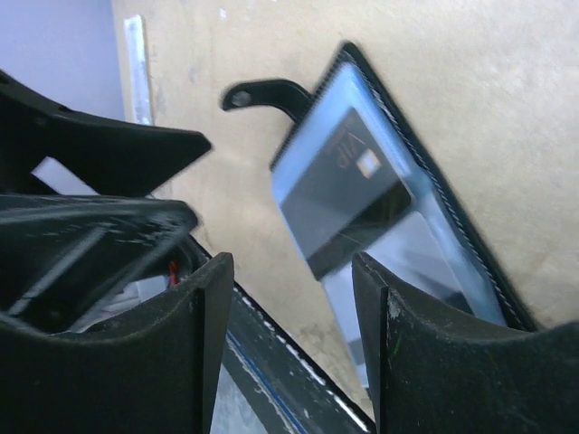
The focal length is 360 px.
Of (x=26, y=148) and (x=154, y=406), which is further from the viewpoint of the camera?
(x=26, y=148)

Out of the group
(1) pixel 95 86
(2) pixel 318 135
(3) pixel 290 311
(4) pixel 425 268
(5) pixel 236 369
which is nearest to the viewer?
(4) pixel 425 268

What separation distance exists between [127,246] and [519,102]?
0.501 feet

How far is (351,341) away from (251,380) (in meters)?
0.177

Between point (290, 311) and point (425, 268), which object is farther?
point (290, 311)

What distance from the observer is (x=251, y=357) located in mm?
330

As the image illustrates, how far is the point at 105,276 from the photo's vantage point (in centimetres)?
14.8

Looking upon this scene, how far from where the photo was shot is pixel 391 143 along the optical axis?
0.482ft

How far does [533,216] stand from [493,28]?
6.5 cm

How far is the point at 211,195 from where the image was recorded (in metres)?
0.351

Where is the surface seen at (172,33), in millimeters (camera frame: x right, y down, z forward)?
(-126, -193, 360)

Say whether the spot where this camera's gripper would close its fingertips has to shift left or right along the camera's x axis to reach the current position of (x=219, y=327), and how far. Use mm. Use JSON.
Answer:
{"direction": "left", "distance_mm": 25}

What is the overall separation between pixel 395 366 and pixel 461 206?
3.02 inches

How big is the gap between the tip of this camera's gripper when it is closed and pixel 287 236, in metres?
0.099

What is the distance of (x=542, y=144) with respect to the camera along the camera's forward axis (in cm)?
11.2

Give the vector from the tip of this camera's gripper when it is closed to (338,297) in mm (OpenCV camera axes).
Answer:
(25, 25, 45)

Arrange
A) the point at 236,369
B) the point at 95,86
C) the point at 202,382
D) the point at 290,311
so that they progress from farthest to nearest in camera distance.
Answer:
1. the point at 95,86
2. the point at 236,369
3. the point at 290,311
4. the point at 202,382

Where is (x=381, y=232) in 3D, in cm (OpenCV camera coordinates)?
(3.9, 0.5, 16.0)

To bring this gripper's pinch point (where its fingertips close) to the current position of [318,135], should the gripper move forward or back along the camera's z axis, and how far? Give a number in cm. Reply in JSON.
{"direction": "forward", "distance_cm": 3.5}

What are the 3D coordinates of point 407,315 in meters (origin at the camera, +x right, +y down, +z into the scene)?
(0.026, 0.022, 0.082)

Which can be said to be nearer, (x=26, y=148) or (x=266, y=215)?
(x=26, y=148)

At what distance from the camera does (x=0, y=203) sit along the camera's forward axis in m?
0.127

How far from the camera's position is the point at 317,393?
24.8cm

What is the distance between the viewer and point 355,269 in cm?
14.7

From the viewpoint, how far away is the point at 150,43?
0.426 m

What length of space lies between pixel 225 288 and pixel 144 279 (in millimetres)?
392

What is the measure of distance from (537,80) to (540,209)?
0.135ft
